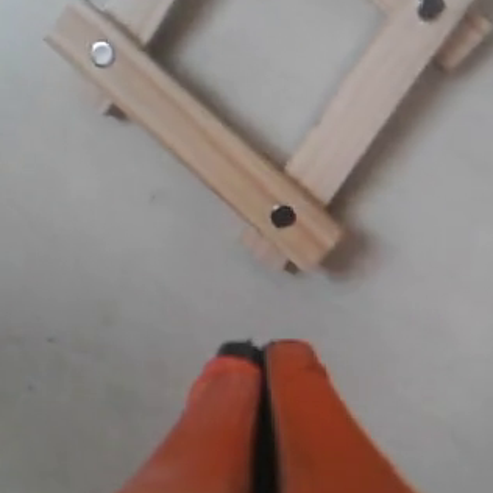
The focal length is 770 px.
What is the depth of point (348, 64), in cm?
23.5
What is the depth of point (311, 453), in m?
0.084
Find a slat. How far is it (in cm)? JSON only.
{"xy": [144, 92], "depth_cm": 23.6}
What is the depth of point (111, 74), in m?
0.237
